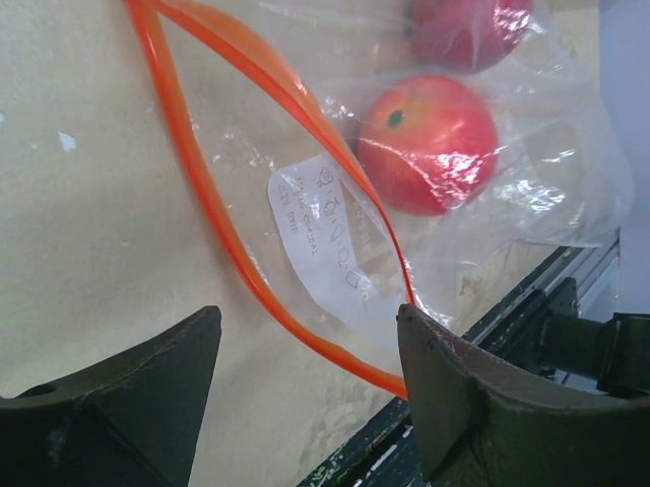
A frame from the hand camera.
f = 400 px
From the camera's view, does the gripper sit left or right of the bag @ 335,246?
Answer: left
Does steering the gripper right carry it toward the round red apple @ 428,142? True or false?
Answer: true
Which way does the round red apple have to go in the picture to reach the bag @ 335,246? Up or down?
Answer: down
